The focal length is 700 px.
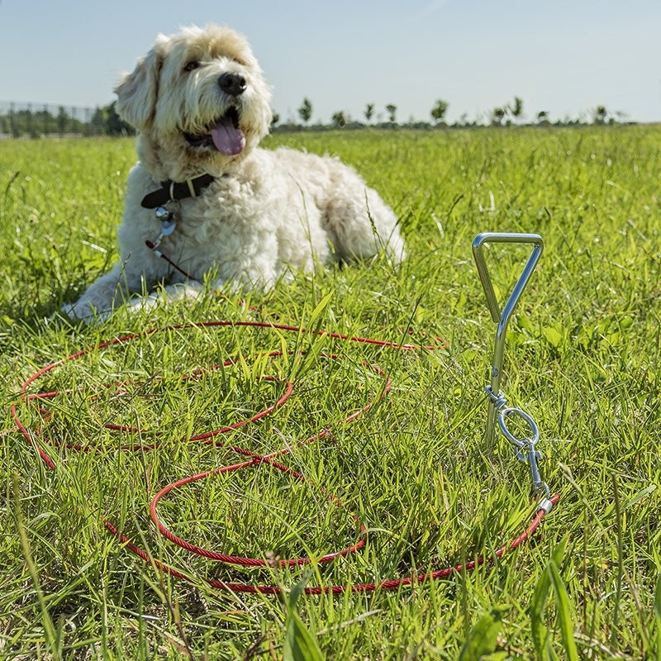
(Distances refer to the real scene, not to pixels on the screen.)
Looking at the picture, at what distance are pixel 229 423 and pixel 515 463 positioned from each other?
3.36 ft

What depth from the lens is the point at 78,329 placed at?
340 cm

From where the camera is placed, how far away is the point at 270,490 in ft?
6.88

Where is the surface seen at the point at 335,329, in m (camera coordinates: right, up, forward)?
(0.02, 0.01, 3.23)

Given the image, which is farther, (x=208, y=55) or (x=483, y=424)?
(x=208, y=55)

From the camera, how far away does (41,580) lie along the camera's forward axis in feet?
5.90

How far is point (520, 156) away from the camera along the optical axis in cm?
964

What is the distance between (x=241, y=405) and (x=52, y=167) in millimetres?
10983

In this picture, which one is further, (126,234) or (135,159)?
(135,159)

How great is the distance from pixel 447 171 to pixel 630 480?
6.67 metres

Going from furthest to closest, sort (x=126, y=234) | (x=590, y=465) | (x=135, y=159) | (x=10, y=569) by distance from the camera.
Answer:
(x=135, y=159)
(x=126, y=234)
(x=590, y=465)
(x=10, y=569)

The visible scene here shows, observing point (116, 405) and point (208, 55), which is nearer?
point (116, 405)

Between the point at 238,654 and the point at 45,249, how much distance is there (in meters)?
4.32

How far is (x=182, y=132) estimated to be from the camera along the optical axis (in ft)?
14.1

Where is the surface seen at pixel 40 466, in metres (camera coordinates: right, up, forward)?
(-0.89, -0.42, 2.12)

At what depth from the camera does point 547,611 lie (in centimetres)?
157

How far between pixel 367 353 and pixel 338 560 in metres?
1.41

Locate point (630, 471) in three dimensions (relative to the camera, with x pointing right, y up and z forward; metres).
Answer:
(0.96, -0.45, 2.23)

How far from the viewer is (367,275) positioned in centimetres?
417

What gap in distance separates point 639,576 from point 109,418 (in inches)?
72.2

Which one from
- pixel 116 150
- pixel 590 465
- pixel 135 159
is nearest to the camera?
pixel 590 465

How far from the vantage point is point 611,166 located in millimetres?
8672

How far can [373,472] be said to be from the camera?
214 centimetres
